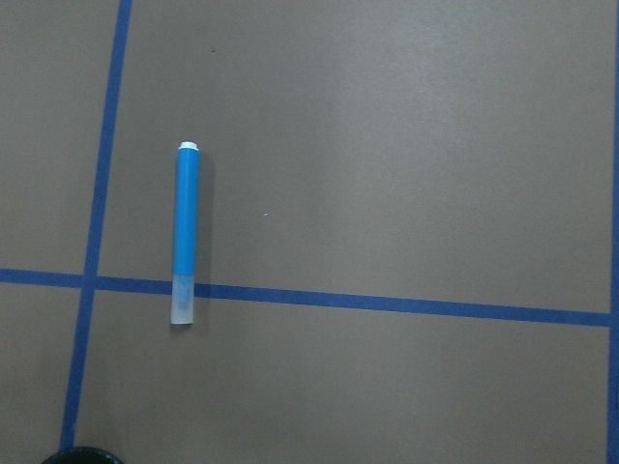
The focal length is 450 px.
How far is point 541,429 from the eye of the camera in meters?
0.32

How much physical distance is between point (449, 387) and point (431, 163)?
0.17 meters

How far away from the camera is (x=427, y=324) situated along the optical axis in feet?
1.07

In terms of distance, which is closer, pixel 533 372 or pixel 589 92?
pixel 533 372

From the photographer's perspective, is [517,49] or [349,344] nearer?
[349,344]

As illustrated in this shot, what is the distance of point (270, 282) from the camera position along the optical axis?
1.078ft

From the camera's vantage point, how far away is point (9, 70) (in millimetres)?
347

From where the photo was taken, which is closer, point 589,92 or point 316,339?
point 316,339

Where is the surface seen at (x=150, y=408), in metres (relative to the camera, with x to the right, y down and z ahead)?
(-0.114, 0.127, 0.319)

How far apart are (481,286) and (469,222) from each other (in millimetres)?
48

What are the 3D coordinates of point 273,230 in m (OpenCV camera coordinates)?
(-0.027, 0.000, 0.333)

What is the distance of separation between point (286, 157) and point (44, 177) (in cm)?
18.4

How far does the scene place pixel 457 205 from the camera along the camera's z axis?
33.6 cm

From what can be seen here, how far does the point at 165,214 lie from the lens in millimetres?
334

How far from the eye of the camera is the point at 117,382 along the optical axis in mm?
320

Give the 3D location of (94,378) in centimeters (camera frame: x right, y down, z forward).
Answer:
(-15.5, 10.7, 32.1)

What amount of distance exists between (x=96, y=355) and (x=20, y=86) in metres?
0.22

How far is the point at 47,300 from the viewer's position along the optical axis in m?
0.33

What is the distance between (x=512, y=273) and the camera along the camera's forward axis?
330 mm

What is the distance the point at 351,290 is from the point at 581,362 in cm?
17.5

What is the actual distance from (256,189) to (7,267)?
0.19m
